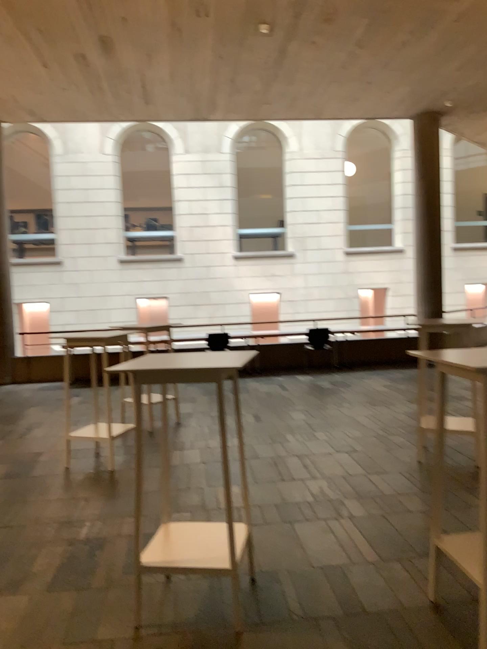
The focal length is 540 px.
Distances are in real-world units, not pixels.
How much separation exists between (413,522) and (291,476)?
43.7 inches

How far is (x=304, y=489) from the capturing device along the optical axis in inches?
158

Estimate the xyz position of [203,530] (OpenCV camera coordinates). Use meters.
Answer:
(-0.21, 1.04, 2.73)

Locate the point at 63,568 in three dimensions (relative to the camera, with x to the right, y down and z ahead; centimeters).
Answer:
(-100, 135, 298)

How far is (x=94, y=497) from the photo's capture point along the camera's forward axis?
4004 millimetres

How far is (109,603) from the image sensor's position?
8.61 feet

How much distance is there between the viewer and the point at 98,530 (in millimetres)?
3447

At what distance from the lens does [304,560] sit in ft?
9.77

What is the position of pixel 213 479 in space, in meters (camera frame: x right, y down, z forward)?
(-0.25, 1.26, 4.37)

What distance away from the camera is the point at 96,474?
4.48 m

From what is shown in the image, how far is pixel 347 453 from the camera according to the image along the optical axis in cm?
475

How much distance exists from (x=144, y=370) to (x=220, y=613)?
3.86 ft

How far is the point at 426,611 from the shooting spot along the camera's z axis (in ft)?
8.10

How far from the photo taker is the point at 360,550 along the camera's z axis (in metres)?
3.07

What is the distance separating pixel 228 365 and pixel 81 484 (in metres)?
2.44
